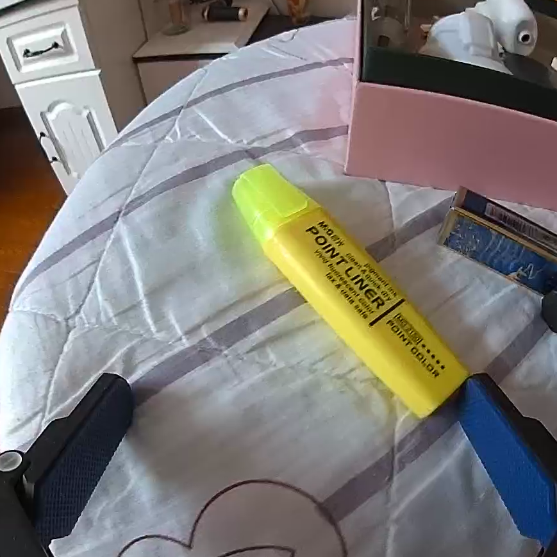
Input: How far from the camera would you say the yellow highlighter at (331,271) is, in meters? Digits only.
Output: 0.117
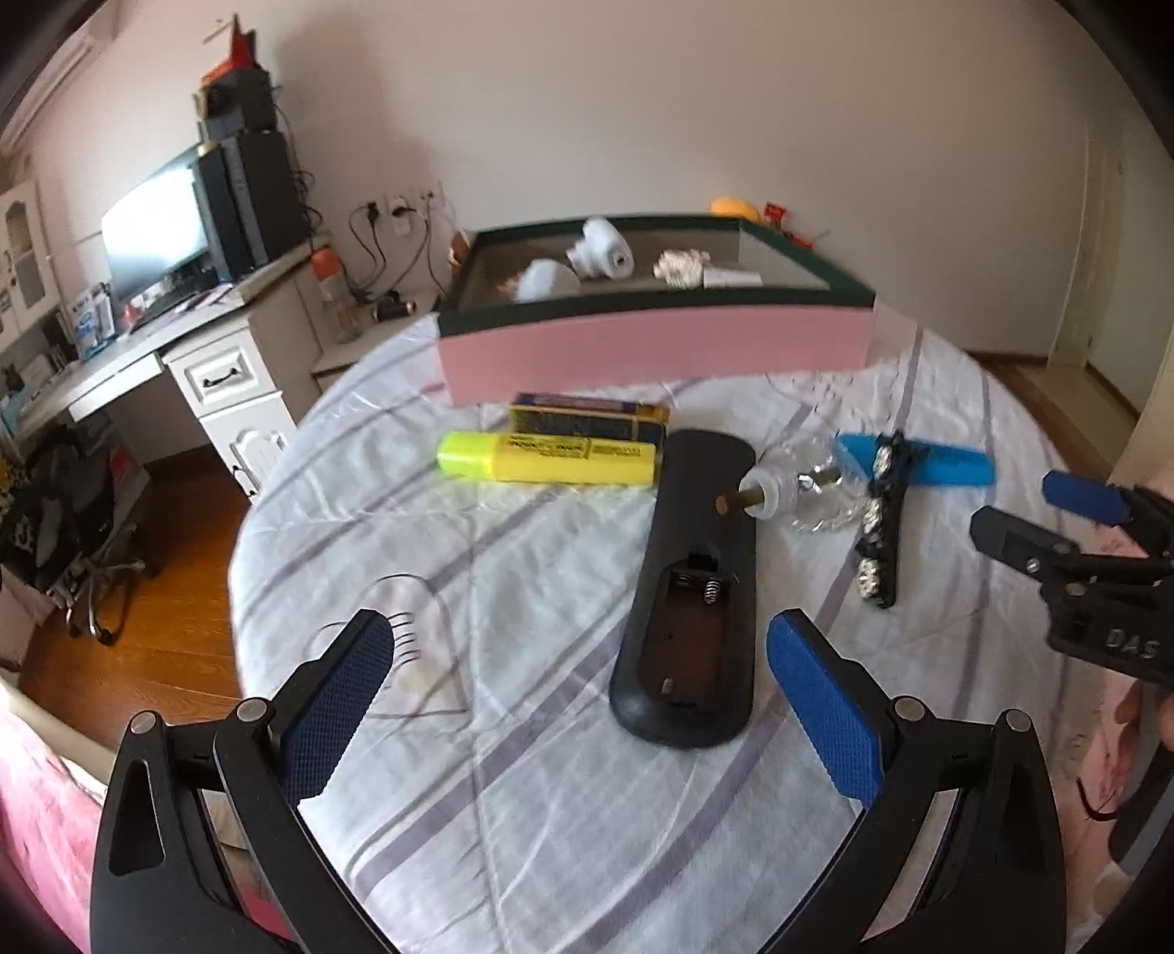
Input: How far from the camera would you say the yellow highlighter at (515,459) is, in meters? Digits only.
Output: 0.202
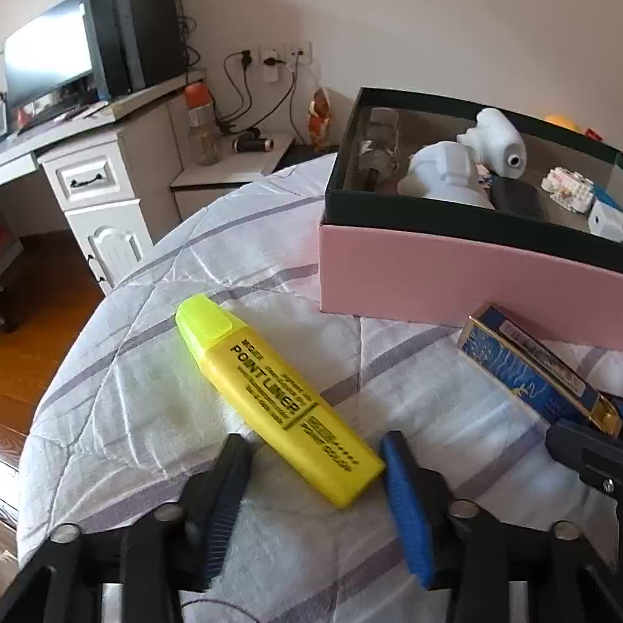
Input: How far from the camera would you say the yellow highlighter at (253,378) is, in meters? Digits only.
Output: 0.121
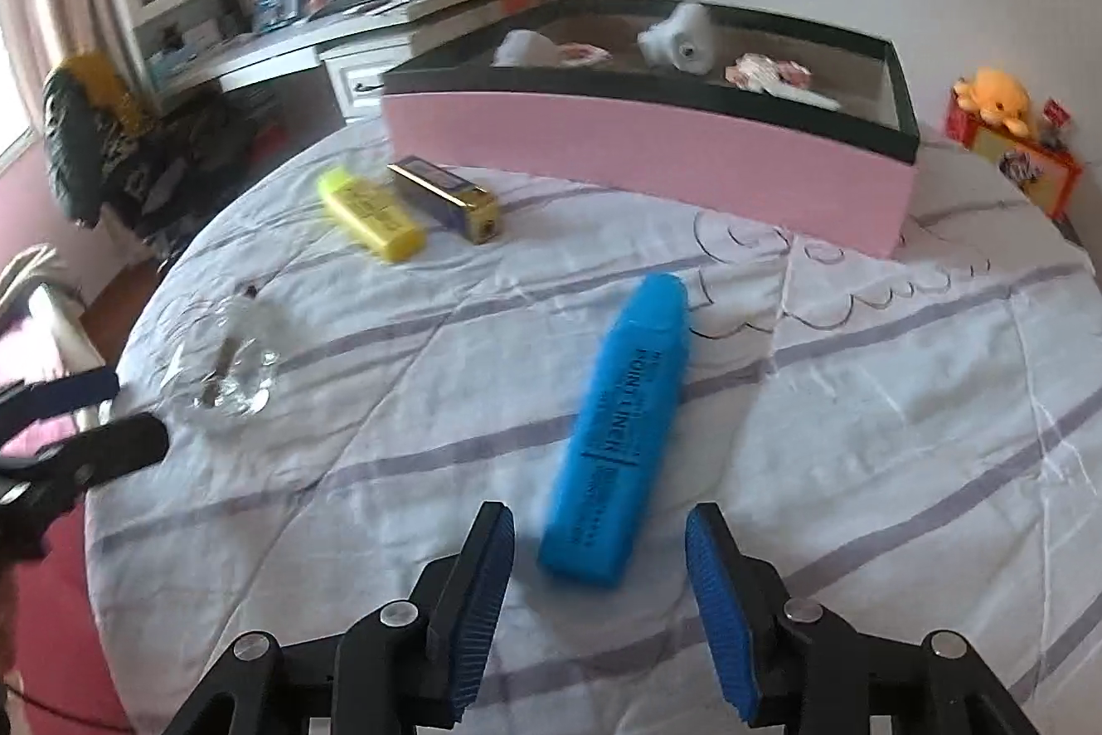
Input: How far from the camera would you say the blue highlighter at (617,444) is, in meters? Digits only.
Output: 0.125
